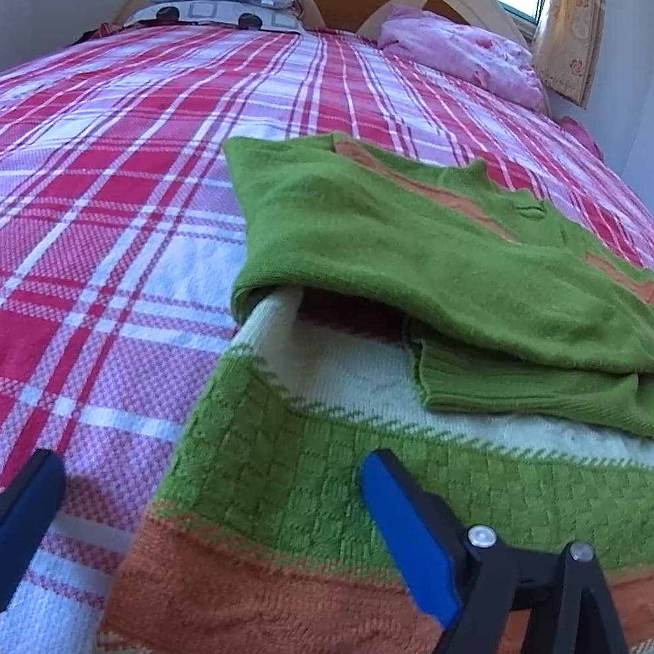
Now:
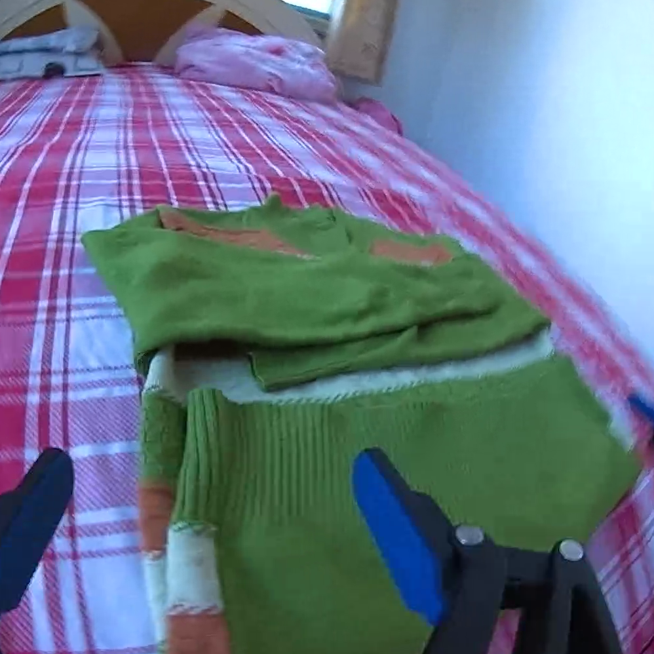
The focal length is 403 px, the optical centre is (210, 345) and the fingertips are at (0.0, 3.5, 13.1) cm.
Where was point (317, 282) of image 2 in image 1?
[526, 273]
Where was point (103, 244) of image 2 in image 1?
[248, 153]
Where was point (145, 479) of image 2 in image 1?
[160, 501]
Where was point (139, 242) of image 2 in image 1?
[299, 160]
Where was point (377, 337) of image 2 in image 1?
[593, 374]
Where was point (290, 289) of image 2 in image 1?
[492, 271]
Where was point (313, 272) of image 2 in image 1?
[521, 260]
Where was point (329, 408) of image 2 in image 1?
[514, 468]
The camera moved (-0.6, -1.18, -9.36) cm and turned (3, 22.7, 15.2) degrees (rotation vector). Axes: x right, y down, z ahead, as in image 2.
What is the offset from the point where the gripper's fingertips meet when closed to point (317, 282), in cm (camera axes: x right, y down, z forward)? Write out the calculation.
Same point in image 1: (526, 273)
Lens distortion: too large to triangulate
Depth by eye ≈ 31.1 cm
Right of the camera ≈ 8.6 cm
Down from the camera ≈ -5.1 cm
Offset = (right, down, depth) - fingertips = (8.6, -5.1, 31.1) - (0.0, 3.5, 13.1) = (8.6, -8.6, 18.0) cm
Would closing now pinch that exact spot? no
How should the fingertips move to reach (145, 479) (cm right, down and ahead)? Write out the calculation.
Same point in image 1: (160, 501)
Lens distortion: small
Corrected for the turn = (160, 501) rotated by (-3, -22.7, -15.2) degrees = (34, 578)
Shift in x = 34 - 145 = -111 px
Pixels from centre = 34 - 210 = -176 px
Depth = (focal length × move right - pixels from centre × move ahead) / shift = (403 × (-0.6) - (-176) × (-9.36)) / (-111) = (-241.8 - 1647.36) / (-111) = -1889.16 / (-111) = 17.0 cm
Right of the camera ≈ -2.9 cm
Down from the camera ≈ 5.9 cm
Offset = (right, down, depth) - fingertips = (-2.9, 5.9, 17.0) - (0.0, 3.5, 13.1) = (-2.9, 2.4, 3.9) cm
Would closing now pinch that exact spot? no
